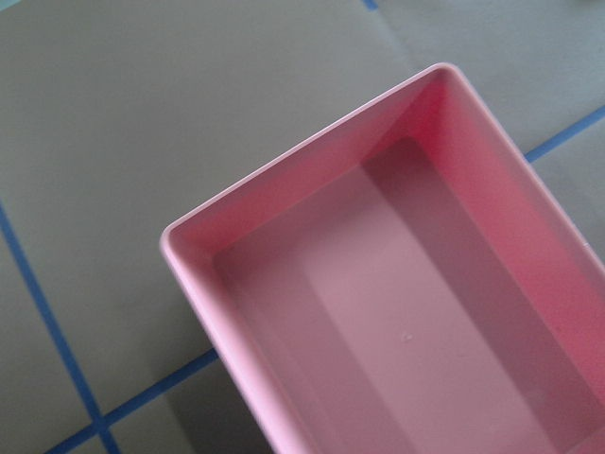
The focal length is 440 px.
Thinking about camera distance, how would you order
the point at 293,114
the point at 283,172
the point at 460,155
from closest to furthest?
the point at 283,172 → the point at 460,155 → the point at 293,114

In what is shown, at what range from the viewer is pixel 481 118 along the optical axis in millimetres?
317

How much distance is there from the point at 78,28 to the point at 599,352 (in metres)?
0.553

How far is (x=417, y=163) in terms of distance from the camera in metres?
0.406

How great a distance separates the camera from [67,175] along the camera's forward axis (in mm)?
414

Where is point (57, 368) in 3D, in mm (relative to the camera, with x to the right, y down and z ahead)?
(-214, 121, 381)

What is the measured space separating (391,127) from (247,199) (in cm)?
14.0

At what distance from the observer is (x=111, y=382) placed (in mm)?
379

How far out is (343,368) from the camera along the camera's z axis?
0.373 metres

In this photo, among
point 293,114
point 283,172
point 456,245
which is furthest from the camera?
point 293,114

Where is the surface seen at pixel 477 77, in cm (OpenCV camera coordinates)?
(17.0, -14.8, 42.7)

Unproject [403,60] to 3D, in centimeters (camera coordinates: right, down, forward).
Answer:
(9.8, -16.6, 43.1)

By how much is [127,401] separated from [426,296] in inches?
10.78

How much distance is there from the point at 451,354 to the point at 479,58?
28.4cm

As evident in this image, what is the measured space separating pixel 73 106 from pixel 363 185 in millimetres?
291

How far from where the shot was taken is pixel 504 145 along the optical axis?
31.1cm

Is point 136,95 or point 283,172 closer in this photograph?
point 283,172

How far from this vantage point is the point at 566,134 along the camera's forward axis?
416mm

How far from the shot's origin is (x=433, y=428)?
0.364m

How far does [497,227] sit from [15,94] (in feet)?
1.539

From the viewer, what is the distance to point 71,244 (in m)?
0.402

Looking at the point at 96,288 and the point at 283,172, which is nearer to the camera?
the point at 283,172

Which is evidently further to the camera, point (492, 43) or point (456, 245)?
point (492, 43)
